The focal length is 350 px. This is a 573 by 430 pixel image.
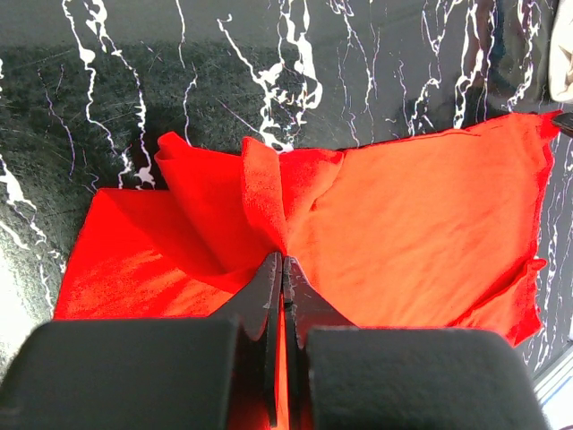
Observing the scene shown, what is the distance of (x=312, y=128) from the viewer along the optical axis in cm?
26.7

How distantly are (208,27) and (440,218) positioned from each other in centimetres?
29.1

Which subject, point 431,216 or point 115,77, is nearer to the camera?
point 115,77

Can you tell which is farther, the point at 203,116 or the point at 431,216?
the point at 431,216

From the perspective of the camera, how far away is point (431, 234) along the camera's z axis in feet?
1.217

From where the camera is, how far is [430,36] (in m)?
0.315

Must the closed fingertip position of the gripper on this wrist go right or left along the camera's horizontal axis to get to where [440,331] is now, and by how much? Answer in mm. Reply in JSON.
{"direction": "right", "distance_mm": 17}

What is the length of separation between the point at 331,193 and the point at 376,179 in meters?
0.051

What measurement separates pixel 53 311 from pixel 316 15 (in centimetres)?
25.8

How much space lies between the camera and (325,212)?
288 mm

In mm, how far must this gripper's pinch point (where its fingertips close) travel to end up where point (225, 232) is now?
65

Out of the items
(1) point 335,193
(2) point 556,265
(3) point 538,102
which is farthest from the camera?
(2) point 556,265

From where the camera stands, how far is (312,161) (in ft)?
0.870

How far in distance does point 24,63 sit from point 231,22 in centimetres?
11.6

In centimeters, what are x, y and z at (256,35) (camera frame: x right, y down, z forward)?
(-2.1, -12.1, 22.9)

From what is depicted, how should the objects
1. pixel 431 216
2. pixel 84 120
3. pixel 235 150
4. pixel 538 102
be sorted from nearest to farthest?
pixel 84 120, pixel 235 150, pixel 431 216, pixel 538 102

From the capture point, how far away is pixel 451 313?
0.421 m

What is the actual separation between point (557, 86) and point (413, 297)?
0.332 m

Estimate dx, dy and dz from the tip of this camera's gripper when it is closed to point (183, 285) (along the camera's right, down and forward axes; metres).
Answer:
(-0.069, 0.026, 0.086)

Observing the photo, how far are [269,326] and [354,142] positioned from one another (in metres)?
0.240

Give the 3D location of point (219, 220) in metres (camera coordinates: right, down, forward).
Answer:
(-0.040, 0.001, 0.204)

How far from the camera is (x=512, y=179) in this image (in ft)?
1.433

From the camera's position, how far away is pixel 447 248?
15.39 inches

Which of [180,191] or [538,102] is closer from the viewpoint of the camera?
[180,191]

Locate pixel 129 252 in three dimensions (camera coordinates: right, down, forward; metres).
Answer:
(-0.096, 0.021, 0.211)

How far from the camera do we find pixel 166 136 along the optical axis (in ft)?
0.688

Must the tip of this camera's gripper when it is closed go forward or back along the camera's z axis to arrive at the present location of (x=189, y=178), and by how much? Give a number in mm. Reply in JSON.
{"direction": "forward", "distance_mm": 57}
